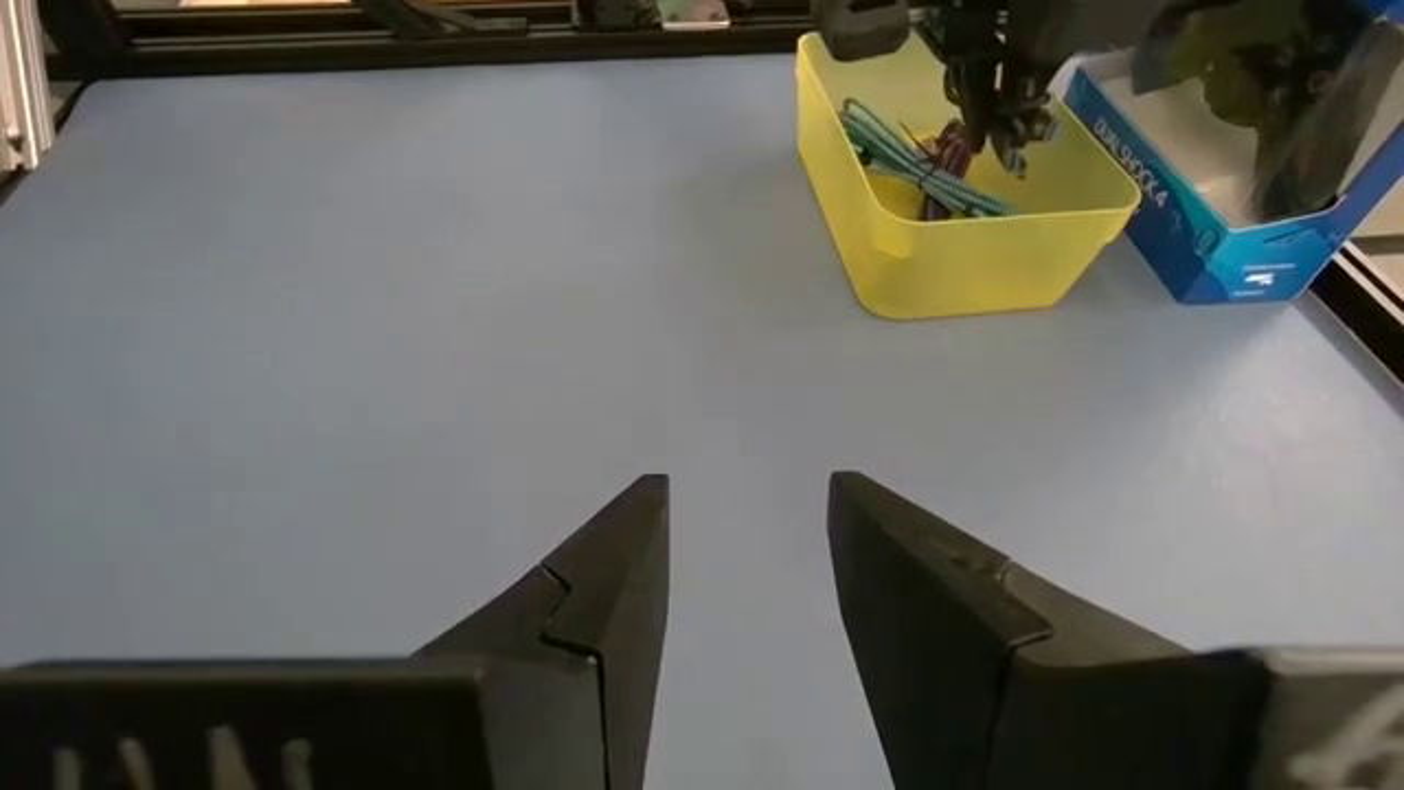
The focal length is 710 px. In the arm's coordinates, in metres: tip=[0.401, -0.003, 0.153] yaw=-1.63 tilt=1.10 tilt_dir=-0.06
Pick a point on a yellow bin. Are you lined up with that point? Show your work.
Yellow bin: pixel (953, 266)
Going straight down, the gripper lands at: (732, 782)
Error right in the picture: about 0.106 m
Error up in the picture: about 0.201 m
Picture right, in the arm's axes = (cos(yaw), sin(yaw)) = (cos(-1.63), sin(-1.63)) = (-0.059, -0.998)
Picture up, in the arm's axes = (-sin(yaw), cos(yaw)) = (0.998, -0.059)
Move = error right * picture right + error up * picture up = 0.106 * (-0.059, -0.998) + 0.201 * (0.998, -0.059) = (0.194, -0.118) m
Target = tip + move = (0.401, -0.003) + (0.194, -0.118) = (0.595, -0.121) m
Length of the move = sqrt(0.194^2 + (-0.118)^2) = 0.227 m
Lined up (within 0.02 m)? 0.227 >= 0.02, so no
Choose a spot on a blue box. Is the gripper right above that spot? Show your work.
Blue box: pixel (1220, 262)
Going straight down, the gripper lands at: (732, 782)
Error right in the picture: about 0.245 m
Error up in the picture: about 0.218 m
Picture right, in the arm's axes = (cos(yaw), sin(yaw)) = (cos(-1.63), sin(-1.63)) = (-0.059, -0.998)
Picture up, in the arm's axes = (-sin(yaw), cos(yaw)) = (0.998, -0.059)
Move = error right * picture right + error up * picture up = 0.245 * (-0.059, -0.998) + 0.218 * (0.998, -0.059) = (0.203, -0.257) m
Target = tip + move = (0.401, -0.003) + (0.203, -0.257) = (0.604, -0.260) m
Length of the move = sqrt(0.203^2 + (-0.257)^2) = 0.328 m
Lined up (within 0.02 m)? 0.328 >= 0.02, so no
